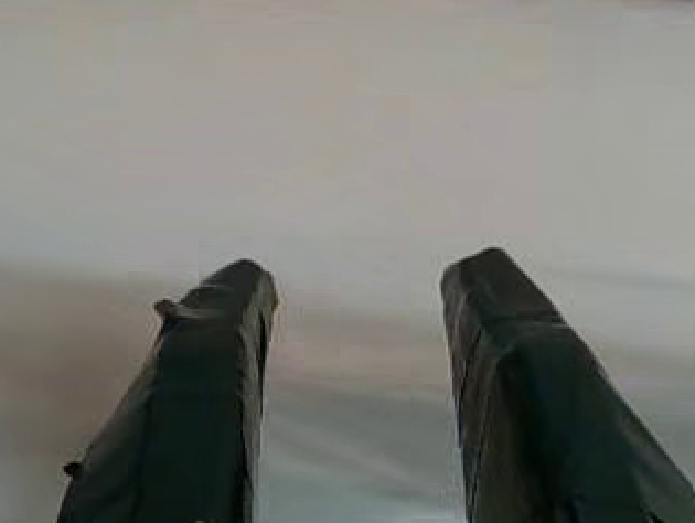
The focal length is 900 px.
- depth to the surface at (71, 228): 29.3 centimetres
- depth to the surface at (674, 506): 7.2 centimetres
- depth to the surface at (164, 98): 29.8 centimetres
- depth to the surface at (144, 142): 29.5 centimetres
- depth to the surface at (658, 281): 28.0 centimetres
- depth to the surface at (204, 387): 7.7 centimetres
